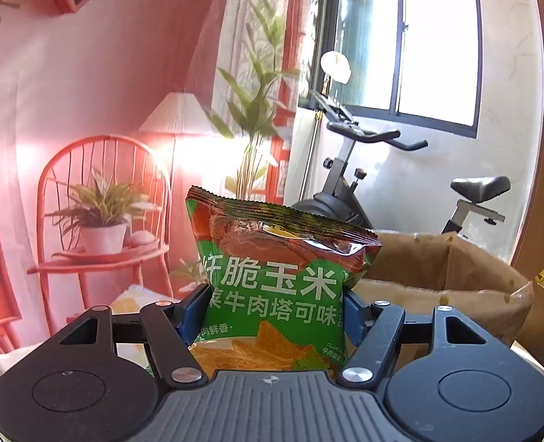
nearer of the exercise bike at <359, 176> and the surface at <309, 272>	the surface at <309, 272>
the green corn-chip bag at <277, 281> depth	0.128m
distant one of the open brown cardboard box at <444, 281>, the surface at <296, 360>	the open brown cardboard box at <444, 281>
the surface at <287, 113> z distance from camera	1.040m
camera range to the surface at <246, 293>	0.125m
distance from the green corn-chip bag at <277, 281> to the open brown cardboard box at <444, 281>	0.407m
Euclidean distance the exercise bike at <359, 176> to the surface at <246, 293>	1.155m
